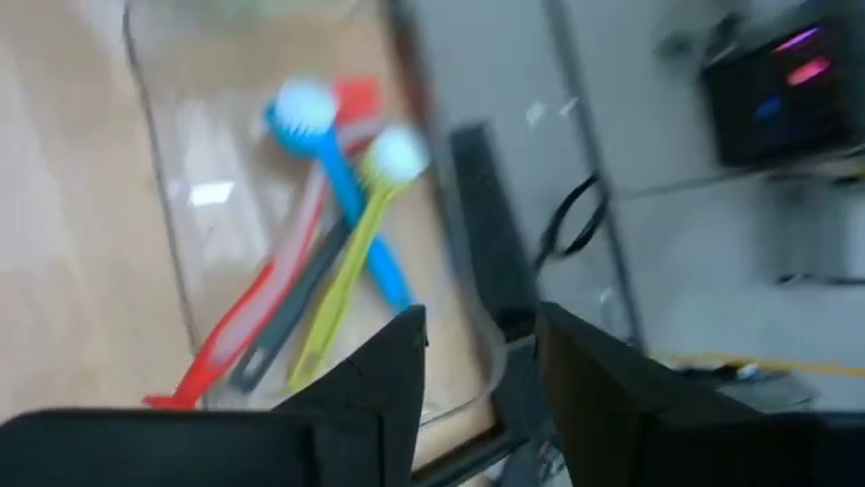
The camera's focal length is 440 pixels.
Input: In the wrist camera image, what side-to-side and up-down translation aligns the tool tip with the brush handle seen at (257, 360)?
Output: 0.137 m to the left / 0.129 m down.
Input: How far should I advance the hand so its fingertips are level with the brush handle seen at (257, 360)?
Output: 0.163 m.
